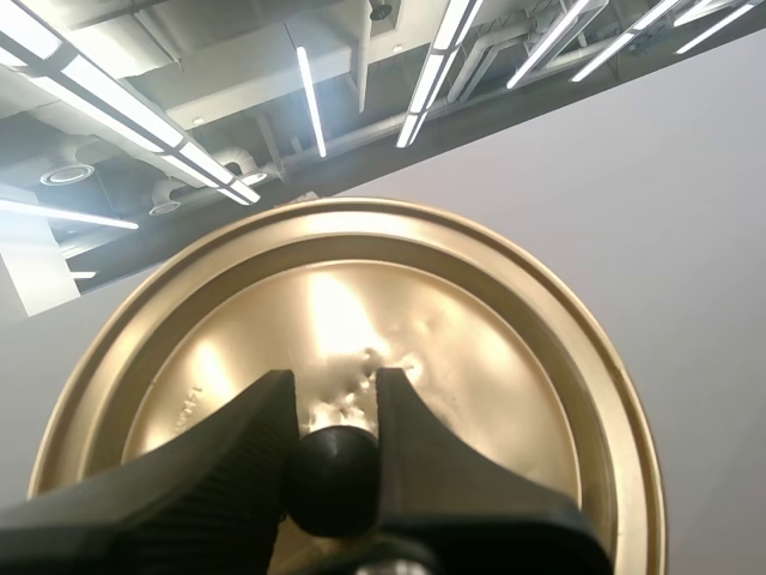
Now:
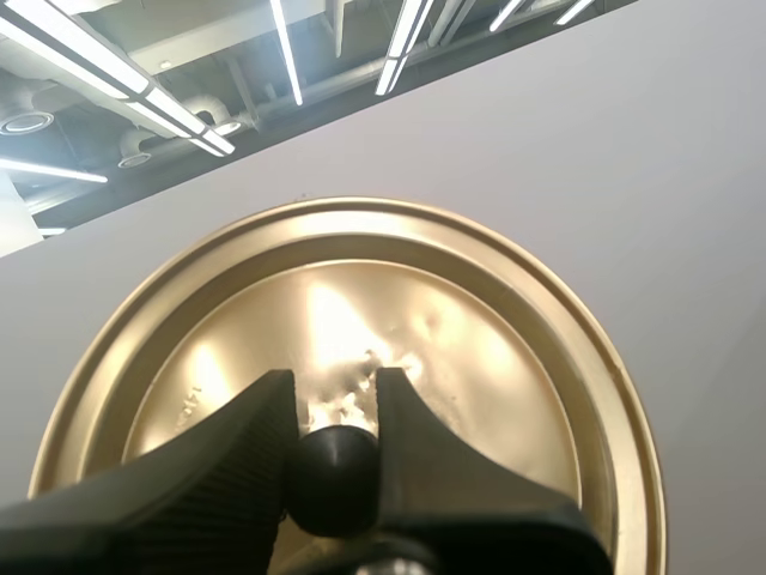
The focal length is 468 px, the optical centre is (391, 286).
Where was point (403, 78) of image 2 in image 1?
[424, 132]
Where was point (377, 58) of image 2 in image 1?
[398, 113]
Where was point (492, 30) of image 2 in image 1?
[509, 87]
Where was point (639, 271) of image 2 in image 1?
[661, 329]
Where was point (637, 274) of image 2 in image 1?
[659, 332]
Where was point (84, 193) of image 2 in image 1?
[115, 239]
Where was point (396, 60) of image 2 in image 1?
[417, 115]
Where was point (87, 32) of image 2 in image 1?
[130, 93]
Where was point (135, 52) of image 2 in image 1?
[172, 109]
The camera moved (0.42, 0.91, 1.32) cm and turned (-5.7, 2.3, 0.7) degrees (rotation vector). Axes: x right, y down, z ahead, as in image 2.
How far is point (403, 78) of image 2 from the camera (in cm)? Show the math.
In image 1: (424, 132)
Lens distortion: small
Corrected for the turn = (424, 132) rotated by (5.7, -2.3, -0.7) degrees = (404, 79)
Parallax in x = 404 − 403 = 1 px, too small to triangulate
Depth by eye ≈ 466.5 cm
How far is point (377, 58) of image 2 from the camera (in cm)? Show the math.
In image 1: (398, 113)
Lens distortion: small
Corrected for the turn = (398, 113) rotated by (5.7, -2.3, -0.7) degrees = (377, 58)
Parallax in x = 377 − 377 = 0 px, too small to triangulate
Depth by eye ≈ 433.8 cm
